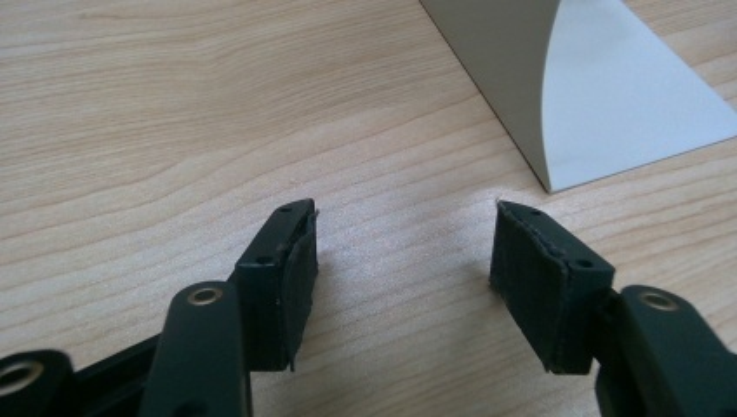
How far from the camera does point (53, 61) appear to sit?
0.15 m

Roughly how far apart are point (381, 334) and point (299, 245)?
0.04m

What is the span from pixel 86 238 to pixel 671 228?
182 millimetres

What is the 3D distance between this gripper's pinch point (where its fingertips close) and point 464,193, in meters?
0.03

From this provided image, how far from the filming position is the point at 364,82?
0.483 feet

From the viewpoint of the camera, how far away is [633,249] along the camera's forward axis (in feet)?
0.38

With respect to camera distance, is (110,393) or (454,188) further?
(454,188)

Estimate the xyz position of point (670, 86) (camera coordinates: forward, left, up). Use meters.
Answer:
(0.147, -0.118, 0.048)

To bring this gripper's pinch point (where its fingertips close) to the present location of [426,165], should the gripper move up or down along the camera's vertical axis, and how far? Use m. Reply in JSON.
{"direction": "up", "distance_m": 0.022}

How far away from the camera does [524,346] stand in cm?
10.1

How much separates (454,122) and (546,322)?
0.09 metres

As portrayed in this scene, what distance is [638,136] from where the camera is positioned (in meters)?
0.14

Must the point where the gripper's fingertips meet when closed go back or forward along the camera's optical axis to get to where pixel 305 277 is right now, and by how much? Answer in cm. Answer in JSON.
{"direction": "back", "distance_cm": 3.0}

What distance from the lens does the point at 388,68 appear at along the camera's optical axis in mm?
151

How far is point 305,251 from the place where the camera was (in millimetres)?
83

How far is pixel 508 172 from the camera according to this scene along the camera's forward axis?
128 millimetres

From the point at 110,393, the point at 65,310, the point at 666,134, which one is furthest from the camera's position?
the point at 666,134

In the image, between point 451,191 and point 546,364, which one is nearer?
point 546,364

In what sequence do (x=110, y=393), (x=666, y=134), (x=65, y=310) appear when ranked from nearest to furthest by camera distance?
(x=110, y=393) → (x=65, y=310) → (x=666, y=134)

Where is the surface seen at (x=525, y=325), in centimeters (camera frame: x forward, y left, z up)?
(8.0, -3.3, -2.5)

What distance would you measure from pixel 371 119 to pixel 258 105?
43mm

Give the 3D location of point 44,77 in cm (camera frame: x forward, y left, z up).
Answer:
(14.7, 12.7, 5.2)

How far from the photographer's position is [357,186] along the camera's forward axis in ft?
0.41

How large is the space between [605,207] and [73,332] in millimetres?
162

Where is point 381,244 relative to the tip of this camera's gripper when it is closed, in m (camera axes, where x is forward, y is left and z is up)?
(0.002, 0.006, -0.003)

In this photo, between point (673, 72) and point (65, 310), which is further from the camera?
point (673, 72)

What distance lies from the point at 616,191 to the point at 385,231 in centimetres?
7.8
